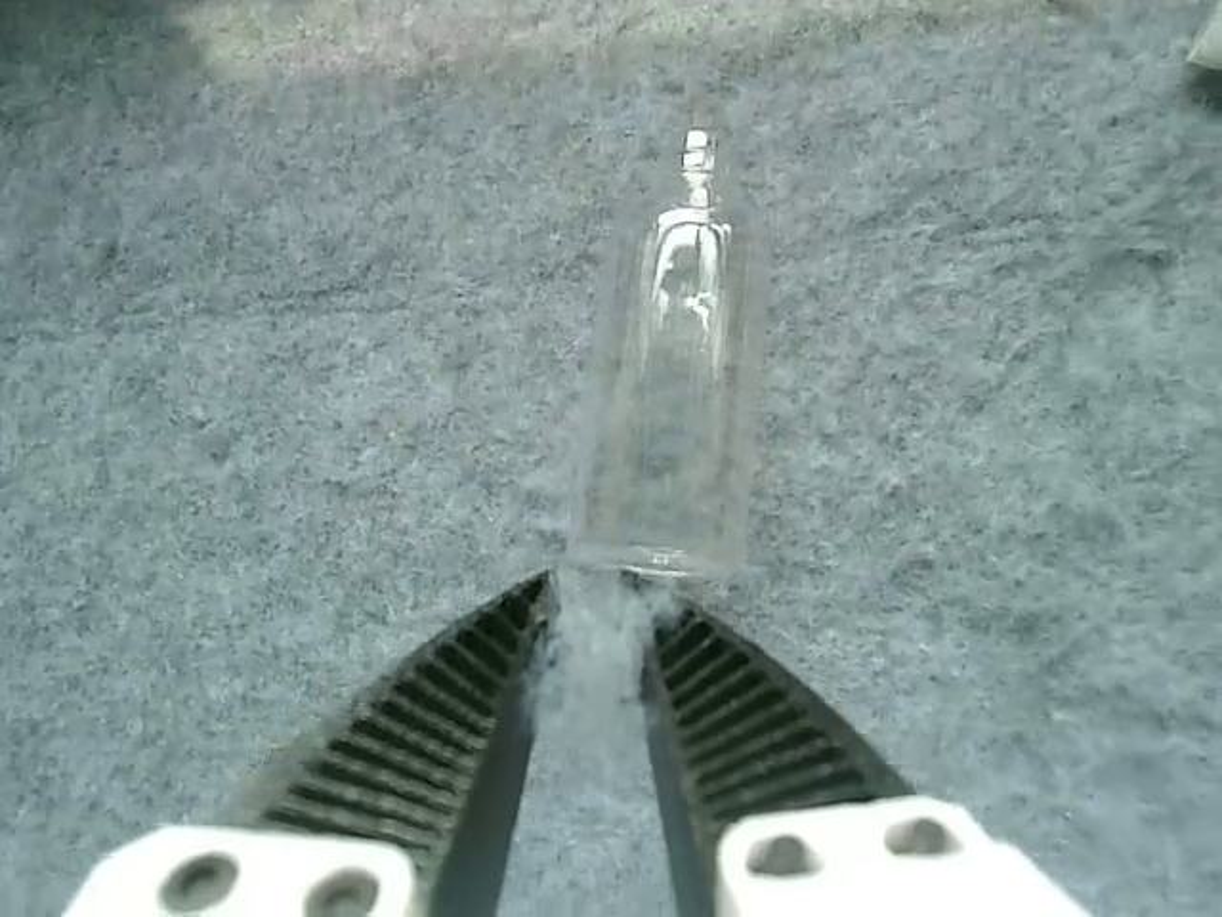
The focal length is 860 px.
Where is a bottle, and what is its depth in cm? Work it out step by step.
Pixel: (673, 396)
Edges: (594, 337), (761, 357)
Size in the image = √((761 - 594)² + (357 - 337)²) = 168 px
True size ≈ 4.6 cm
Depth = focal length · true size / size in the image = 860 · 4.6 / 168 = 23.5 cm
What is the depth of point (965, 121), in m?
0.23
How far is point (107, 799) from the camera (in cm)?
23.6
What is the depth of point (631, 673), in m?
0.12
